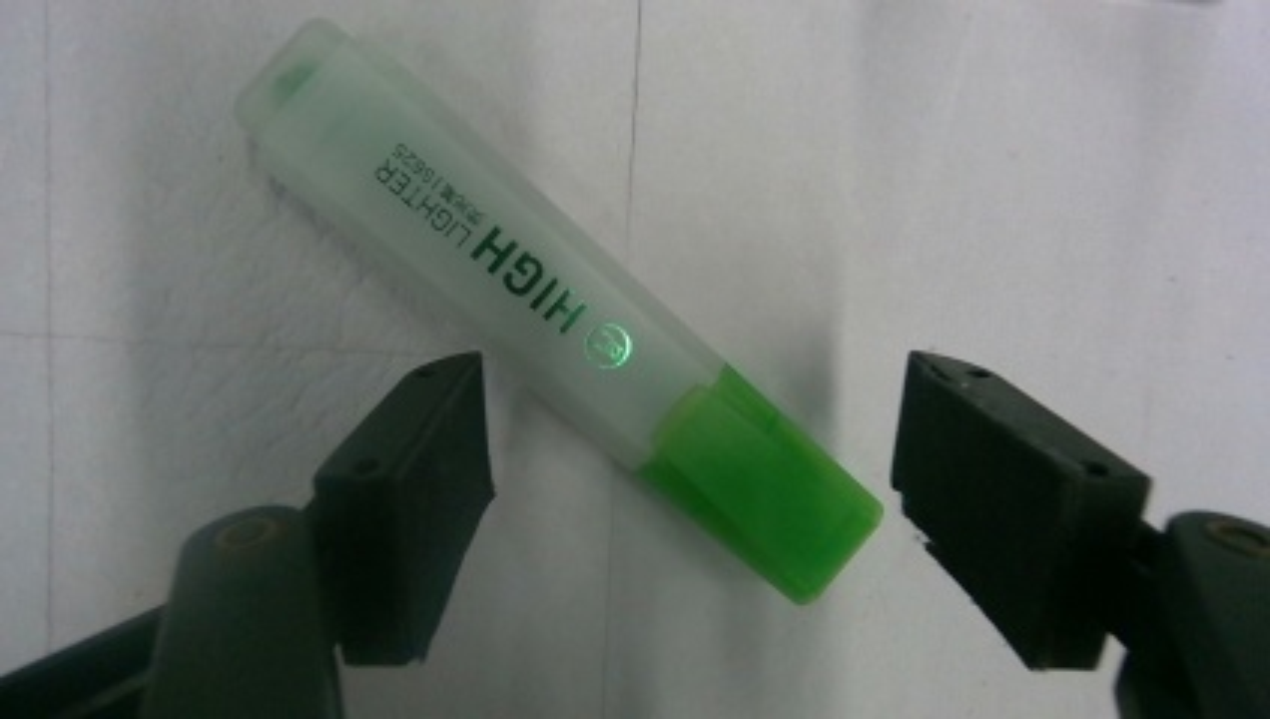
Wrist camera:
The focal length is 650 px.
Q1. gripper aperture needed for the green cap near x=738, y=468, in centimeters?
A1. Around 2.2 centimeters, I'd say.

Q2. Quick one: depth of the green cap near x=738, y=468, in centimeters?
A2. It's about 10.8 centimeters away.

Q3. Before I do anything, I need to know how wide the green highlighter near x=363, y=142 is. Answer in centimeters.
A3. Around 2.2 centimeters across.

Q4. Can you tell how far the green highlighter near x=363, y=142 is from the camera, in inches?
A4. It's about 3.7 inches away.

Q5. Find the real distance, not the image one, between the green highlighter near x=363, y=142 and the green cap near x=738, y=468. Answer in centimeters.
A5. I'd say 7.6 centimeters.

